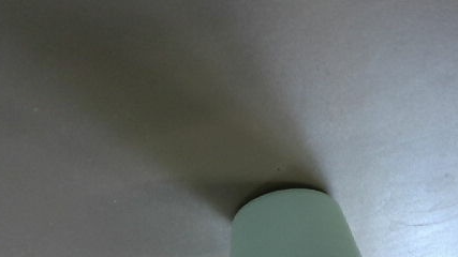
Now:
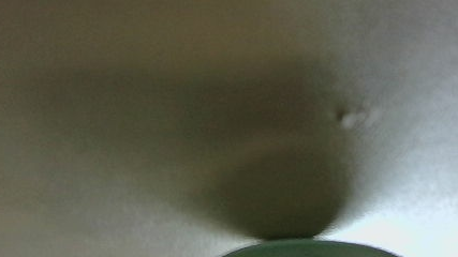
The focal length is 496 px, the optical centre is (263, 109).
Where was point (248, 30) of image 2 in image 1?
[235, 147]
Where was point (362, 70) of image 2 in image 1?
[277, 152]
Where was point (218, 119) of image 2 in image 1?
[235, 176]
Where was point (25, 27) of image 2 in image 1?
[173, 157]
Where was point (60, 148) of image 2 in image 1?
[183, 195]
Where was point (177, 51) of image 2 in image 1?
[216, 156]
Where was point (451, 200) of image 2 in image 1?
[355, 200]
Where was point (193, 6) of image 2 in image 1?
[218, 144]
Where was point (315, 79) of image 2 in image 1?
[263, 158]
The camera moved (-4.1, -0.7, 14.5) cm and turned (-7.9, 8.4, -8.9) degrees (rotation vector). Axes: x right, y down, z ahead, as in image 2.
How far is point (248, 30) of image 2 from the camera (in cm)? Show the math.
In image 1: (235, 147)
Lens distortion: small
Without the rotation = (235, 147) rotated by (7.9, -8.4, 8.9) degrees = (161, 68)
Parallax in x = 161 - 248 = -87 px
Pixels from centre = 161 - 263 = -102 px
Depth = (focal length * move right - pixels from centre * move ahead) / parallax = (496 * (-4.1) - (-102) * 14.5) / (-87) = (-2033.6 - (-1479)) / (-87) = -554.6 / (-87) = 6.4 cm
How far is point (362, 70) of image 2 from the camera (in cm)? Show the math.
In image 1: (277, 152)
Lens distortion: small
Without the rotation = (277, 152) rotated by (7.9, -8.4, 8.9) degrees = (203, 80)
Parallax in x = 203 - 362 = -159 px
Pixels from centre = 203 - 263 = -60 px
Depth = (focal length * move right - pixels from centre * move ahead) / parallax = (496 * (-4.1) - (-60) * 14.5) / (-159) = (-2033.6 - (-870)) / (-159) = -1163.6 / (-159) = 7.3 cm
